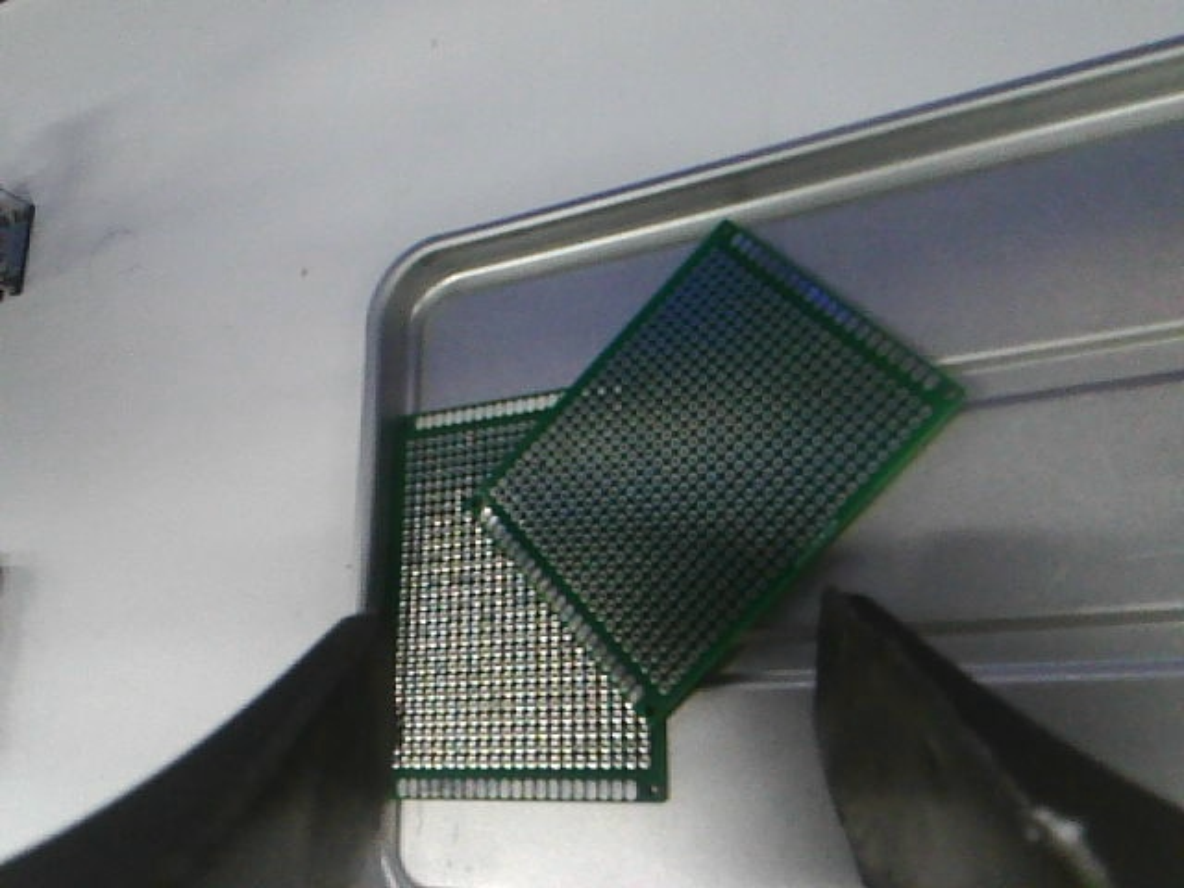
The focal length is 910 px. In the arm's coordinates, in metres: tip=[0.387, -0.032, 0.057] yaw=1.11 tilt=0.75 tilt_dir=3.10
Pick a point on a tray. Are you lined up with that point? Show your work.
Tray: at (1005, 222)
Going straight down, the gripper lands at: (715, 684)
Gap right in the picture ≈ 0.058 m
Gap up in the picture ≈ 0.079 m
Picture right, in the arm's axes = (cos(yaw), sin(yaw)) = (cos(1.11), sin(1.11)) = (0.445, 0.896)
Picture up, in the arm's axes = (-sin(yaw), cos(yaw)) = (-0.896, 0.445)
Move = gap right × picture right + gap up × picture up = 0.058 × (0.445, 0.896) + 0.079 × (-0.896, 0.445) = (-0.045, 0.087) m
New position = tip + move = (0.387, -0.032) + (-0.045, 0.087) = (0.342, 0.055) m
Length of the move = √((-0.045)² + 0.087²) = 0.098 m
Lined up (within 0.02 m)? 0.098 ≥ 0.02, so no
